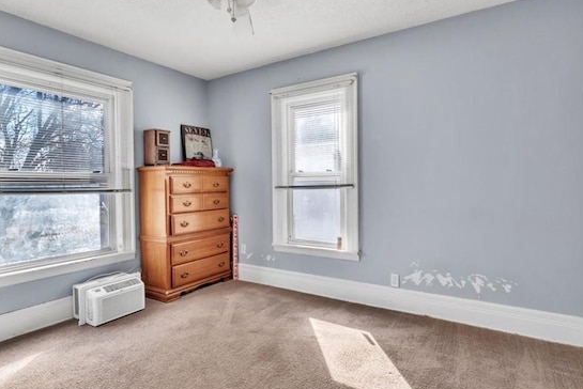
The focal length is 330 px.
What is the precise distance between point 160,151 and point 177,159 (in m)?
0.40

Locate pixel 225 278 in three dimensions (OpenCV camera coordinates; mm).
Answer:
(-775, 977, 3877)

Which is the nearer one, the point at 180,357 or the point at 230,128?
the point at 180,357

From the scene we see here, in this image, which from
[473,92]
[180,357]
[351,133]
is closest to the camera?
[180,357]

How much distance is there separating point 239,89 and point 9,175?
2.38 metres

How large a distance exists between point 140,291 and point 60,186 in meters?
1.14

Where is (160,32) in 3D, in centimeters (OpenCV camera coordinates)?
(-114, -142, 286)

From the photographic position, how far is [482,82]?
257 cm

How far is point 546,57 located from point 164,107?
3.51m

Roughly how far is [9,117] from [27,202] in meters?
0.68

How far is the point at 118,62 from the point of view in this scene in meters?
3.25

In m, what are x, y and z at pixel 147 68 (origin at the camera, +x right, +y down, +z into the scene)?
(-1.55, -1.35, 3.51)

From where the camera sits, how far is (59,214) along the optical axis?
2.87 meters

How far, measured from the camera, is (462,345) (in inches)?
91.3

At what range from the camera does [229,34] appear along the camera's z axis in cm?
294

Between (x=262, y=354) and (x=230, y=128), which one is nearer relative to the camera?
(x=262, y=354)

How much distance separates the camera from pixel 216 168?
3.75 metres

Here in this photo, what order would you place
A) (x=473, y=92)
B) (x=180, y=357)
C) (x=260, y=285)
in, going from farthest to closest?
1. (x=260, y=285)
2. (x=473, y=92)
3. (x=180, y=357)

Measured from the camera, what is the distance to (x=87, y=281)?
2.99m

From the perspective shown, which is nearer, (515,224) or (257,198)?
(515,224)

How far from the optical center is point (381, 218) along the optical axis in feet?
10.0

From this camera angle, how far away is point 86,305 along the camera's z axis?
2.73 metres

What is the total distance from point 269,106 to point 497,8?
224 cm
